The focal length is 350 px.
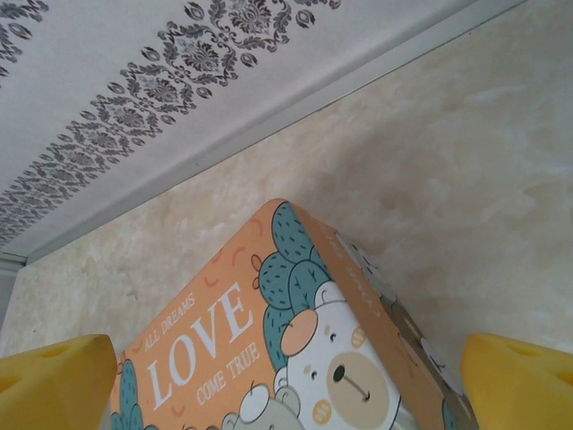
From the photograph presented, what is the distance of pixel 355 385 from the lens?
121 mm

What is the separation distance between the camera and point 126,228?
0.448m

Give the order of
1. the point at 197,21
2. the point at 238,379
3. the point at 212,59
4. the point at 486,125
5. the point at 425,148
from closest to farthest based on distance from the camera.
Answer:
the point at 238,379 < the point at 486,125 < the point at 425,148 < the point at 197,21 < the point at 212,59

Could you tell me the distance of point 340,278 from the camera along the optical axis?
0.478 feet

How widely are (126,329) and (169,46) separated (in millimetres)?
284

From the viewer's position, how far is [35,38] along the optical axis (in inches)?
10.89

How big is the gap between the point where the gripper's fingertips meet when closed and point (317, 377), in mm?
47

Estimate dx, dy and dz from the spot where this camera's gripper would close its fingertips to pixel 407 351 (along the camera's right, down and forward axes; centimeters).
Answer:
(4.8, 1.8, 4.8)

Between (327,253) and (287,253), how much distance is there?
0.018 meters

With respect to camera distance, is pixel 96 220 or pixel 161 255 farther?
pixel 96 220

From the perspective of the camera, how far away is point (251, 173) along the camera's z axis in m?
0.315

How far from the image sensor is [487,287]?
0.169m

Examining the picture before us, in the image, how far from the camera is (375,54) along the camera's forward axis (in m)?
0.269

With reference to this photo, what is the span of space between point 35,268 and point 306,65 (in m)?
0.648

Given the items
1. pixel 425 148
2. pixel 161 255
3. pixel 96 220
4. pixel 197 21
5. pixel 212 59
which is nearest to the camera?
pixel 425 148

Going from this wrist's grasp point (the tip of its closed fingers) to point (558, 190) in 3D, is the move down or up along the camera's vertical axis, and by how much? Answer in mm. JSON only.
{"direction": "up", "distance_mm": 49}

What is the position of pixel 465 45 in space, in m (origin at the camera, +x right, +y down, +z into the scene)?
(0.110, -0.107, 0.215)

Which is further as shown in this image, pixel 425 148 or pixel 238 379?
pixel 425 148

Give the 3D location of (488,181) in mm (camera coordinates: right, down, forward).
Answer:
(106, -20, 183)

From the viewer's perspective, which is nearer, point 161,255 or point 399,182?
point 399,182

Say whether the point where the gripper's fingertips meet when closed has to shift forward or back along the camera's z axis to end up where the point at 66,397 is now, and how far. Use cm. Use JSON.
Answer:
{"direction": "back", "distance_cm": 1.9}

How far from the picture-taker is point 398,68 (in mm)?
243

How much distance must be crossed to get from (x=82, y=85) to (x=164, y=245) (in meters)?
0.171

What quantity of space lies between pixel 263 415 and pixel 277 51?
0.260 m

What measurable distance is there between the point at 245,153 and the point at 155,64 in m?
0.107

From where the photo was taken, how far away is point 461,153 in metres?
0.196

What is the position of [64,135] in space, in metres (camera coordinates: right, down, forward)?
(-0.248, -0.093, 0.389)
